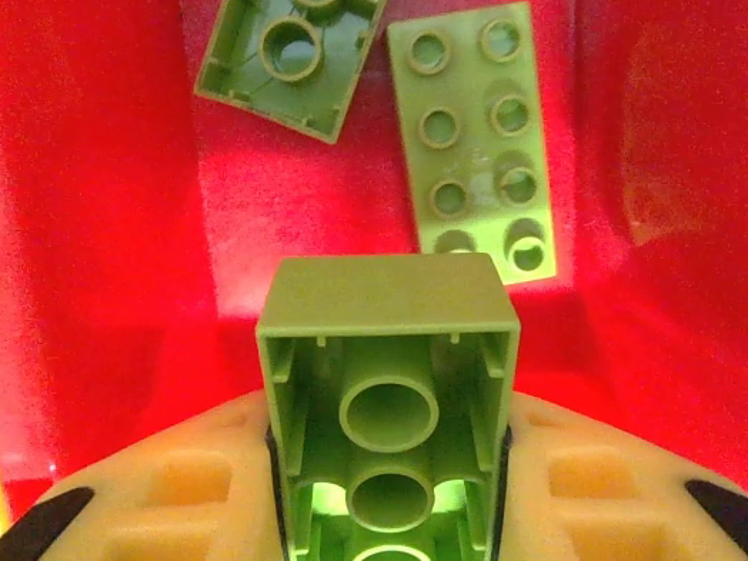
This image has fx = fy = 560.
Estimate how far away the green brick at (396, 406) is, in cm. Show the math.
Real size ≈ 3.1 cm
Edges: (270, 406), (508, 406)
Size in the image = 508 - 270 = 238 px
Depth = focal length × real size / size in the image = 560 × 3.1 / 238 = 7.3 cm
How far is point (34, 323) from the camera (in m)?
0.076
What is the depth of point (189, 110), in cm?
13.7
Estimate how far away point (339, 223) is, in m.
0.146
